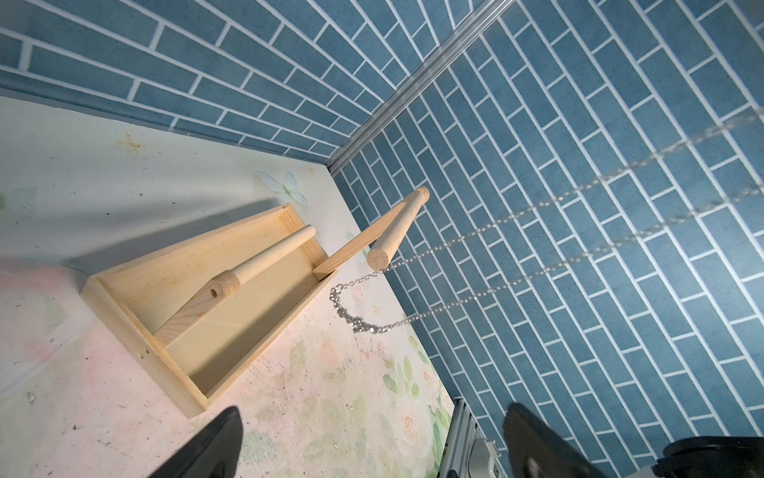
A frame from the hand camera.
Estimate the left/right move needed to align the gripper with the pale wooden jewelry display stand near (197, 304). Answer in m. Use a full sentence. Seen from the wrist camera, the pale wooden jewelry display stand near (197, 304) is offset from the fingertips by 0.136 m to the left.
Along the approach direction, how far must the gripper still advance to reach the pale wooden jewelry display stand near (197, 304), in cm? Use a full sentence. The approach-axis offset between the TCP and the pale wooden jewelry display stand near (197, 304) is 10.7 cm.
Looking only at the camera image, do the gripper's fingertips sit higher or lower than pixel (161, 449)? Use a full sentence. In the camera image, the gripper's fingertips appear higher than pixel (161, 449).
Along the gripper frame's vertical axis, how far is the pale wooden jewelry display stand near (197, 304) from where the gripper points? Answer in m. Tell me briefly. Move 0.037 m down.
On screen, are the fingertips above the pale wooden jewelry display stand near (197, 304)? No.
